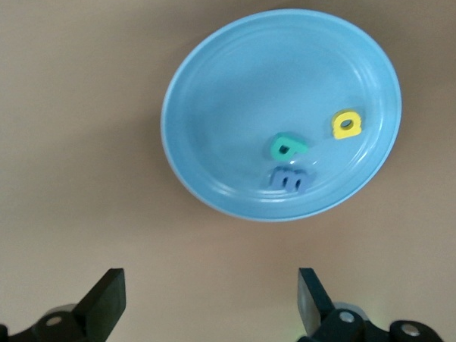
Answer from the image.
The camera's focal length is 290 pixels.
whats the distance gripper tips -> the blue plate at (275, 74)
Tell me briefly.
The separation between the fingertips and the blue plate at (275, 74) measures 162 millimeters.
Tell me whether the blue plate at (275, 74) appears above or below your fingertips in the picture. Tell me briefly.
The blue plate at (275, 74) appears above the fingertips in the picture.
